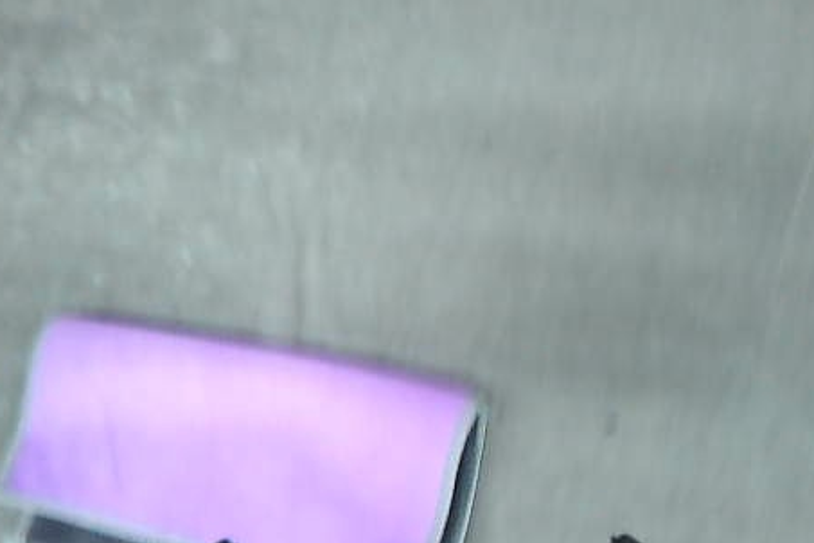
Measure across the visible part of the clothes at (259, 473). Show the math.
Actual size ~ 23.8 cm
Edge pixels: (18, 420), (469, 520)
Apparent size = sqrt((469 - 18)**2 + (520 - 420)**2) = 462 px
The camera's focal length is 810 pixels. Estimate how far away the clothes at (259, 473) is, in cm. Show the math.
Depth = focal length * actual size / apparent size = 810 * 23.8 / 462 = 41.7 cm
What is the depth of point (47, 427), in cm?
41.8
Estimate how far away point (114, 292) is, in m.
0.45
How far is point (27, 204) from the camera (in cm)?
47.2
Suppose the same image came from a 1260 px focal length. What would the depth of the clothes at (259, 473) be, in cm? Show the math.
Depth = focal length * actual size / apparent size = 1260 * 23.8 / 462 = 64.9 cm
